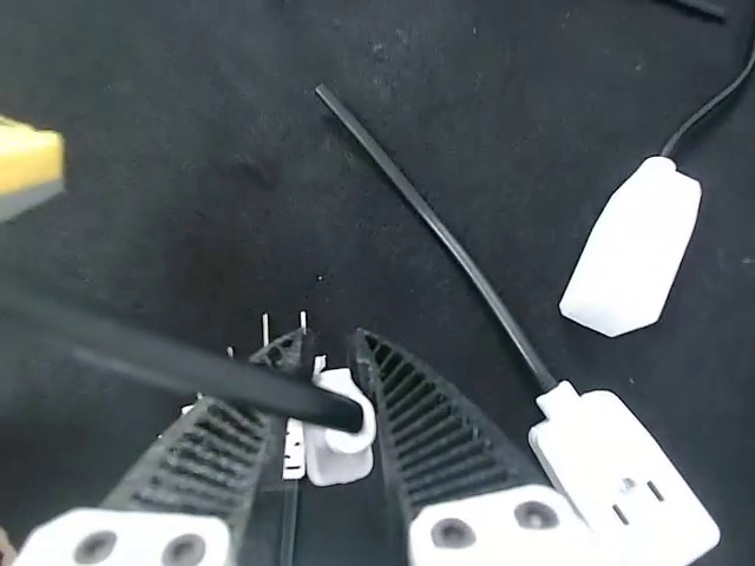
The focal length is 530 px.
The longest side of the corded white block at column 628, row 265 is approximately 0.057m.
Side to side, the width of the corded white block at column 628, row 265 is about 0.027m.
The plug at column 598, row 454 sits 0.152m from the camera.
